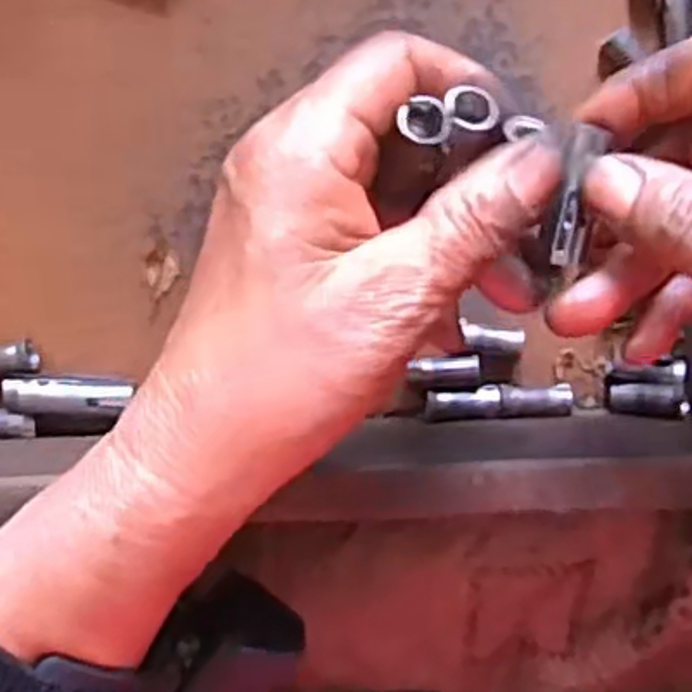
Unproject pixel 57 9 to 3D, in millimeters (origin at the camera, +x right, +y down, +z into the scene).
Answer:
(-92, -108, 341)

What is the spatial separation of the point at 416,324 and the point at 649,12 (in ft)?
0.521

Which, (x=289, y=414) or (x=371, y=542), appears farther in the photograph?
(x=371, y=542)

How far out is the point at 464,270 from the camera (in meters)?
0.253

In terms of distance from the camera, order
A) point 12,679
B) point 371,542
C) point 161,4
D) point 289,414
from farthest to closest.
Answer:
1. point 371,542
2. point 161,4
3. point 12,679
4. point 289,414

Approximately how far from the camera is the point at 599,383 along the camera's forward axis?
364mm

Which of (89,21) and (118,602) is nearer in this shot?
(118,602)

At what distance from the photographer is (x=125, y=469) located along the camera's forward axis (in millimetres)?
256

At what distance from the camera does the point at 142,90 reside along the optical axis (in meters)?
0.344

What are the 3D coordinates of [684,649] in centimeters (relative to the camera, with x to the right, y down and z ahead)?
(11.8, 10.6, 37.0)

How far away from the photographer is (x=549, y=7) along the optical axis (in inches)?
13.23

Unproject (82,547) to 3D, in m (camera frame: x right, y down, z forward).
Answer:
(-0.062, 0.047, 0.256)

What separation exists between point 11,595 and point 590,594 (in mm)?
204

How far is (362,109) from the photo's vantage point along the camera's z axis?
0.819 ft

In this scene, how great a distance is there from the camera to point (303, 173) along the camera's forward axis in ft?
0.805

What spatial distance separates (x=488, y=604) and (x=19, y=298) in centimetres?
19.1

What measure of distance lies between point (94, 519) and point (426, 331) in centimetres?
9.0

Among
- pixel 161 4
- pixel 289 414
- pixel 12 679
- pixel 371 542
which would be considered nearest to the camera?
pixel 289 414

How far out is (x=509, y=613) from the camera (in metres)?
0.377

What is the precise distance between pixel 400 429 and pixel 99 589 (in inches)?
4.88

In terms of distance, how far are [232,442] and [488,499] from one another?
0.098 m

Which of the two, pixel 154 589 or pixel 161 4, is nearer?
pixel 154 589

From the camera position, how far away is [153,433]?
0.836ft
